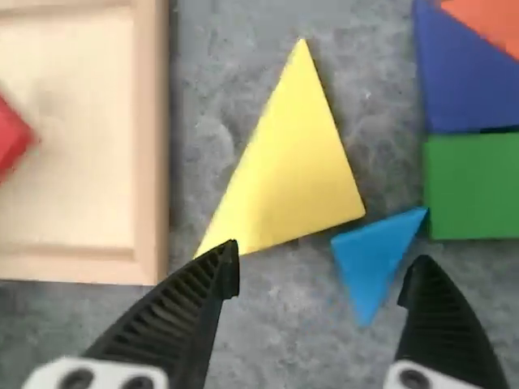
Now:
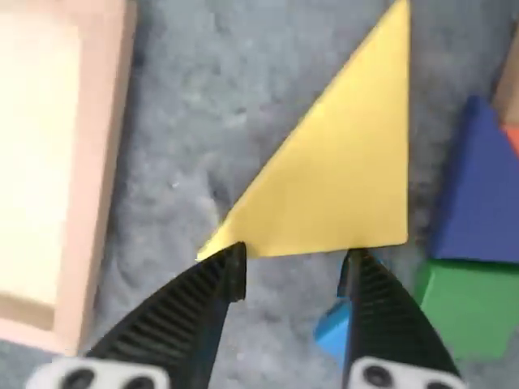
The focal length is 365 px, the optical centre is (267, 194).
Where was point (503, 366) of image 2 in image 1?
out of view
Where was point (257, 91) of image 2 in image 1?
[246, 39]
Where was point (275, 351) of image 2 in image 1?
[310, 281]
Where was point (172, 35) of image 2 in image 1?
[183, 18]
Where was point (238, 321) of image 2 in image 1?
[268, 253]
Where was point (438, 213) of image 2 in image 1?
[417, 97]
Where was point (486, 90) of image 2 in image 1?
out of view
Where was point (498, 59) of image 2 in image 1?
out of view
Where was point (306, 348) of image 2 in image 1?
[338, 271]
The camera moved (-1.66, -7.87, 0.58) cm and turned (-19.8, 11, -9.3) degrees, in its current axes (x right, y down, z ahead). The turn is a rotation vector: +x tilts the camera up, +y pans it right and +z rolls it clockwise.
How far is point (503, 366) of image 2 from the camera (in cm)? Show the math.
Same point in image 1: out of view, so can't triangulate
Estimated depth: about 14.2 cm
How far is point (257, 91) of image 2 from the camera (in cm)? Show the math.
Same point in image 1: (246, 39)
Lens distortion: small
With the camera's turn undone = (246, 39) rotated by (19.8, -11, 9.3) degrees = (204, -160)
Parallax in y = -160 - 91 = -251 px
Pixels from centre = -160 - 194 = -354 px
Depth = (focal length * move down - pixels from centre * move ahead) / parallax = (365 * (-7.87) - (-354) * 0.58) / (-251) = (-2872.55 - (-205.32)) / (-251) = -2667.23 / (-251) = 10.6 cm
